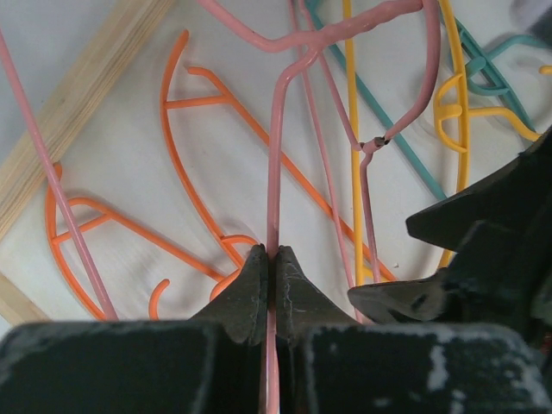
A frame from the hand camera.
> between the spot at column 513, row 276 and the spot at column 38, row 143 which is further from camera
the spot at column 38, row 143
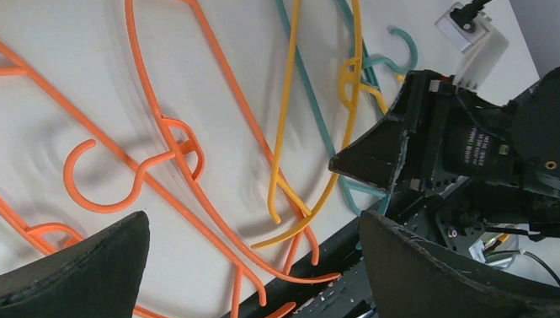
> between the spot at column 333, row 83 and the spot at column 108, row 136 which is further from camera
the spot at column 333, row 83
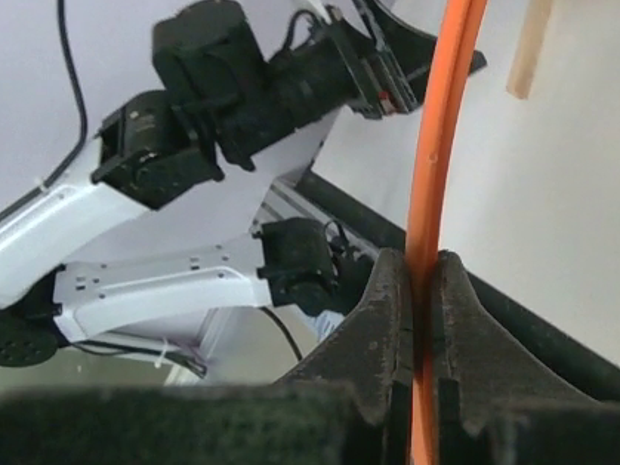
> between the spot at column 505, row 279 and the spot at column 383, row 295 which is further from camera
the spot at column 505, row 279
